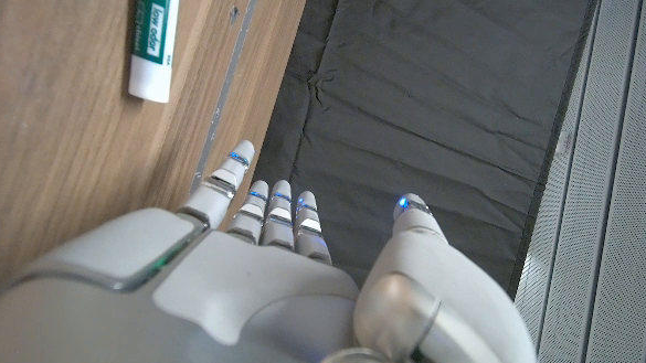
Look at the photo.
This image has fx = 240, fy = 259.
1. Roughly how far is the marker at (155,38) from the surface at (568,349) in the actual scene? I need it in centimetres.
The distance is about 184.8 cm.
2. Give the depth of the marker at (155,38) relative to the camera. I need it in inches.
Roughly 4.9 in from the viewpoint.
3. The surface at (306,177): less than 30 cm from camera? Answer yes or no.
No
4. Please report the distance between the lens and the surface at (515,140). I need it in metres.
Looks like 0.759 m.
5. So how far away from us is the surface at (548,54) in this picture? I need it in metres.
0.764 m from the camera.
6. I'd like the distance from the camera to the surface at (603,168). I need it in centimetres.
The camera is 125.0 cm from the surface at (603,168).
